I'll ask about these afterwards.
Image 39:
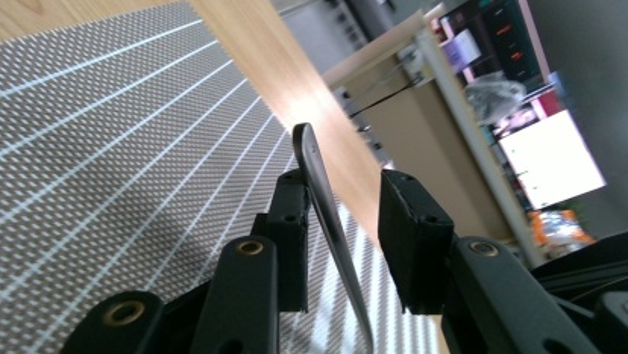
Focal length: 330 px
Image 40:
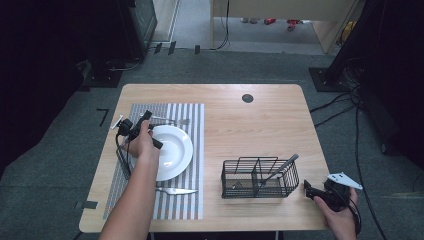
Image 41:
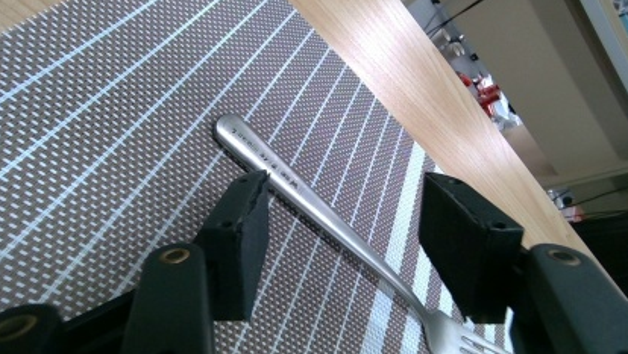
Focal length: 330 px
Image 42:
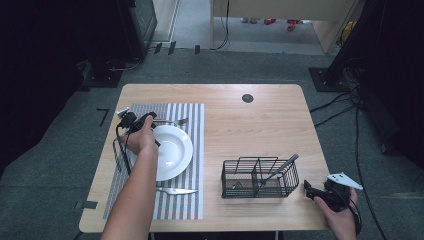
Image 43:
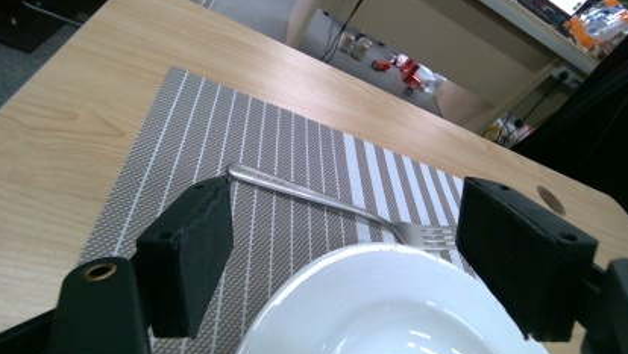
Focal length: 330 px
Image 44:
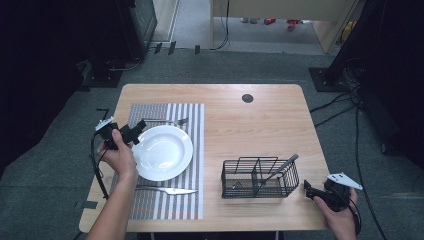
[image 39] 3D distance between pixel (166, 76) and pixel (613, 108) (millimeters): 5069
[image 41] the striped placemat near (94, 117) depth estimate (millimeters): 97
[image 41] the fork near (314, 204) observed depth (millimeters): 133
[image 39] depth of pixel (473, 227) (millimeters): 1723
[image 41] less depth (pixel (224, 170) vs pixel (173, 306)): pixel (173, 306)
